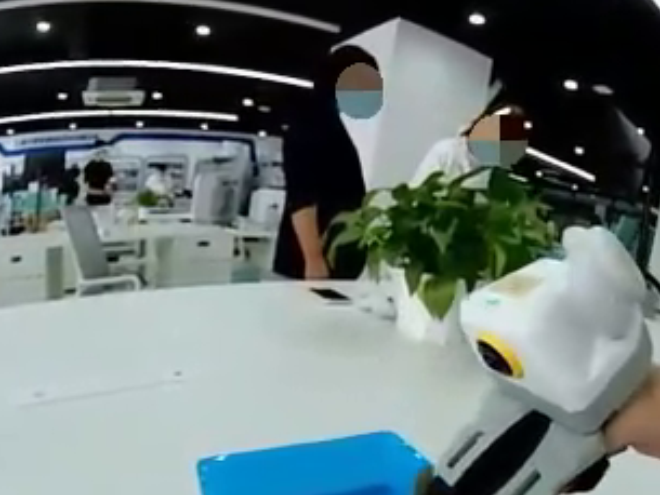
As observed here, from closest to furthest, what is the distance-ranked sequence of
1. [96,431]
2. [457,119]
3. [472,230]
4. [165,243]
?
1. [96,431]
2. [472,230]
3. [165,243]
4. [457,119]

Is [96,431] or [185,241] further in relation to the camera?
[185,241]

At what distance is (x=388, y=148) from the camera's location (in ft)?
10.67

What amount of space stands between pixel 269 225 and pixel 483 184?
2915 millimetres

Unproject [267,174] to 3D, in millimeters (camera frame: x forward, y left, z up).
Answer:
(5435, 764, 904)

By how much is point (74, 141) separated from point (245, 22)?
2.42 meters

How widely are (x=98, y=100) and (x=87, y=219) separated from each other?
3.58 m

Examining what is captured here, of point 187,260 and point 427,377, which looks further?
point 187,260

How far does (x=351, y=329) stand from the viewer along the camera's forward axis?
2.814 feet

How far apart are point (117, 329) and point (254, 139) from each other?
192.85 inches

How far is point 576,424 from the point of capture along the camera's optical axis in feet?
0.53

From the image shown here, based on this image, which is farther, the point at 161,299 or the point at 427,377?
the point at 161,299

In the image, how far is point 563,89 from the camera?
372.5 centimetres

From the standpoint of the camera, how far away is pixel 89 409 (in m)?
0.46

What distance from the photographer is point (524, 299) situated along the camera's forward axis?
172 millimetres

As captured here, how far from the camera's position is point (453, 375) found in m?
0.65

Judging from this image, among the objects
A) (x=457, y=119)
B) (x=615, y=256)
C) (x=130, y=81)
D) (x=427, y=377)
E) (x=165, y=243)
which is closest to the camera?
(x=615, y=256)

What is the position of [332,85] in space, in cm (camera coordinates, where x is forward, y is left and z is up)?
(146.1, 1.4, 54.5)

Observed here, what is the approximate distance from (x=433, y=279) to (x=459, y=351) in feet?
0.48

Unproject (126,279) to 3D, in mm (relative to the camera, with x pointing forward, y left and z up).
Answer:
(1844, 882, -85)

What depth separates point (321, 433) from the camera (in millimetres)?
450

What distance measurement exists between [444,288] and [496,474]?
0.54 meters

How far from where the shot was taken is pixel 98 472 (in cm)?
34.6
